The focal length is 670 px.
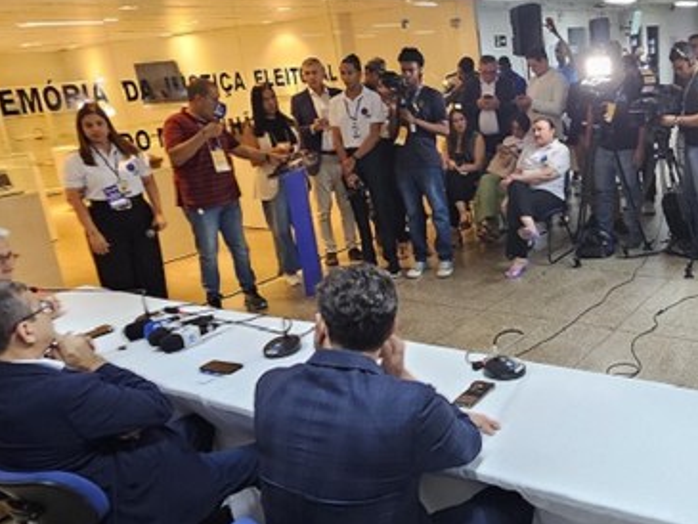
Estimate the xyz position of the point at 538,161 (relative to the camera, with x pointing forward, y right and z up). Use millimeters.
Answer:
(4852, 1436, 760)

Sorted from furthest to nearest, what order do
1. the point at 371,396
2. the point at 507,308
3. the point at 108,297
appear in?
the point at 507,308 → the point at 108,297 → the point at 371,396

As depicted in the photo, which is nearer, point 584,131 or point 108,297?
point 108,297

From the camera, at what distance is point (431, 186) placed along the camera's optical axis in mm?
5194

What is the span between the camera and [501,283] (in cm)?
488

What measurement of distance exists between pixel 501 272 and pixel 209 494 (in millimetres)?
3556

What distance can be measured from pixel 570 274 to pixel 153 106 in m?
4.13

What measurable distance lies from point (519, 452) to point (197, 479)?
36.7 inches

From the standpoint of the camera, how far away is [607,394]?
5.88 ft

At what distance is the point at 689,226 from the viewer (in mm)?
4647

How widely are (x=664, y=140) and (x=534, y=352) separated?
2.64 m

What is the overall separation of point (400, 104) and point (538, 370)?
345cm

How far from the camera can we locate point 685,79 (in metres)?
4.84

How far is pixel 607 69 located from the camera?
16.0 feet

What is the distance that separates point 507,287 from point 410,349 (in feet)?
8.55

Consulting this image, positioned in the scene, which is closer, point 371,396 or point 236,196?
point 371,396

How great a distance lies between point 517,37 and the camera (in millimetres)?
8316

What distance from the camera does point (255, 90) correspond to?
212 inches

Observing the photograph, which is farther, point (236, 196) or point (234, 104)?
point (234, 104)

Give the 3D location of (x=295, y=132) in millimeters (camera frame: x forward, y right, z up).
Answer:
(5538, -404, 1051)

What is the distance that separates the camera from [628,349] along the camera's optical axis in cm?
346

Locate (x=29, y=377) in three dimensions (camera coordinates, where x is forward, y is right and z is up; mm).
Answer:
(1805, -763, -282)

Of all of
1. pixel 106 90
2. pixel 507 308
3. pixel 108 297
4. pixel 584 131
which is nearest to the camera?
pixel 108 297
